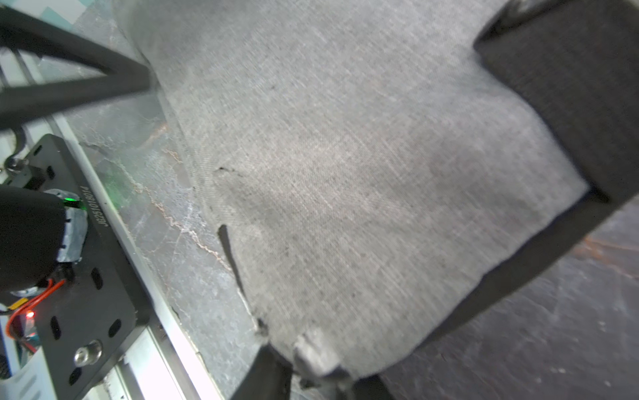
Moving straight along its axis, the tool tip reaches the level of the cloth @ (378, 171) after 1.7 cm.
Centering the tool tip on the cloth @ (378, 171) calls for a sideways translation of 2.3 cm to the right.
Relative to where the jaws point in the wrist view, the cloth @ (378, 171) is 5.8 cm up.
